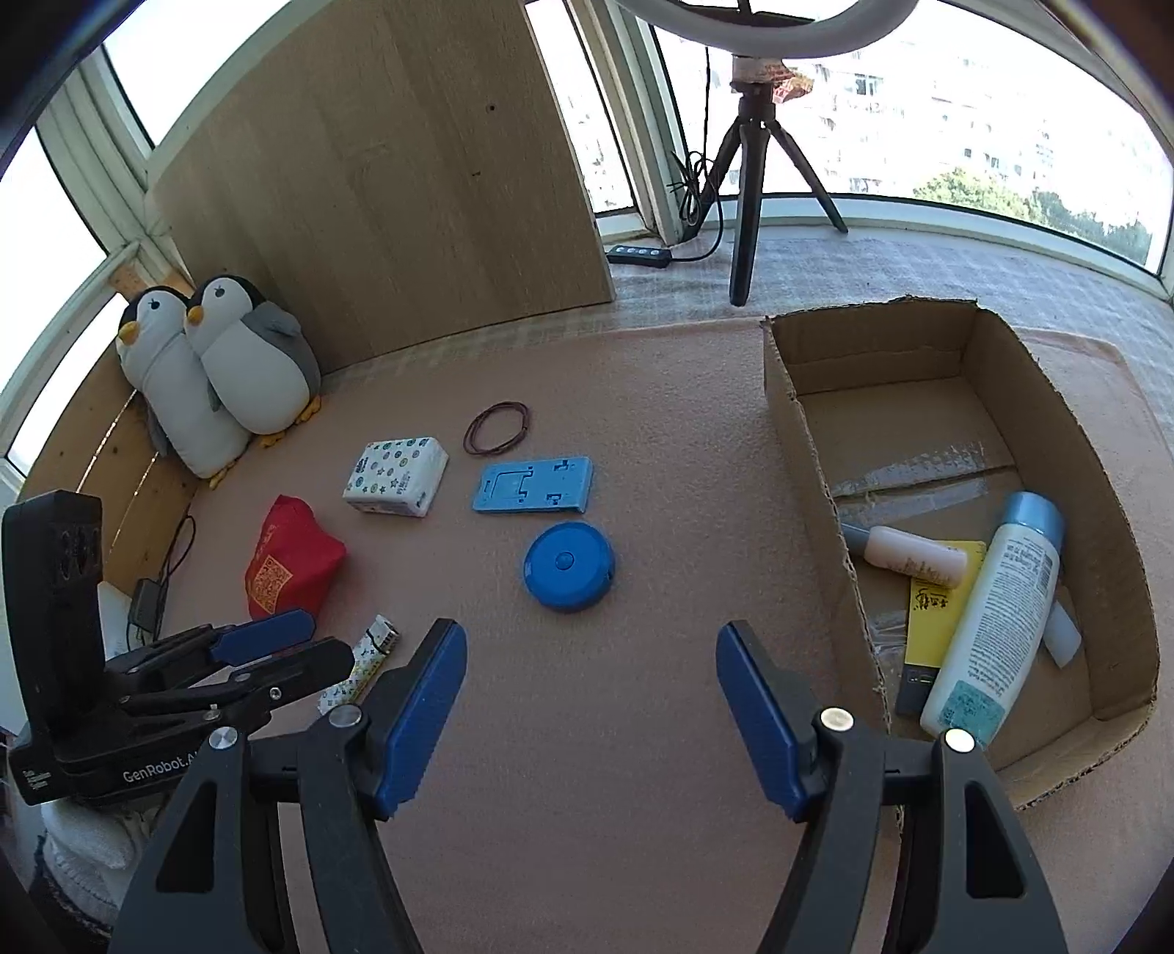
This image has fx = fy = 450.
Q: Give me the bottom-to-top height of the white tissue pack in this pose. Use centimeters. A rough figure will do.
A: approx. 3 centimetres
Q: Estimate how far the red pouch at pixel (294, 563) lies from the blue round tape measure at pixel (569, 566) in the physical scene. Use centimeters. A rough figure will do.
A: approx. 20 centimetres
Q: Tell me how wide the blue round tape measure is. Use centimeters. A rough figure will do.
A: approx. 5 centimetres
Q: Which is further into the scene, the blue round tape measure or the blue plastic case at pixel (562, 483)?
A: the blue plastic case
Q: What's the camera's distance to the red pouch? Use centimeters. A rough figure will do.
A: approx. 27 centimetres
